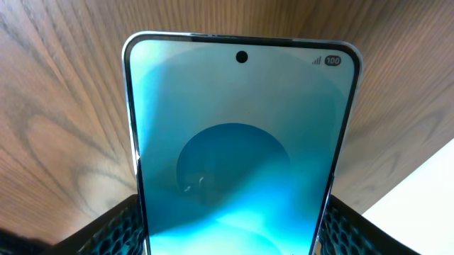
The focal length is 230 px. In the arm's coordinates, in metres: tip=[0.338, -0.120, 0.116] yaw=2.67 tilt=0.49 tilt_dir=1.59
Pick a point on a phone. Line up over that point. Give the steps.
Phone: pixel (240, 100)
Going straight down, the gripper lands at: (226, 209)
Gap right in the image ≈ 0.008 m
Gap up in the image ≈ 0.044 m
Image right, in the arm's axes = (cos(yaw), sin(yaw)) = (cos(2.67), sin(2.67)) = (-0.891, 0.454)
Image up, in the arm's axes = (-sin(yaw), cos(yaw)) = (-0.454, -0.891)
Move = gap right · image right + gap up · image up = 0.008 · (-0.891, 0.454) + 0.044 · (-0.454, -0.891) = (-0.027, -0.036) m
Target = tip + move = (0.338, -0.120) + (-0.027, -0.036) = (0.311, -0.156) m
Length of the move = √((-0.027)² + (-0.036)²) = 0.045 m
Lined up to begin with (within 0.02 m)? 0.045 ≥ 0.02, so no
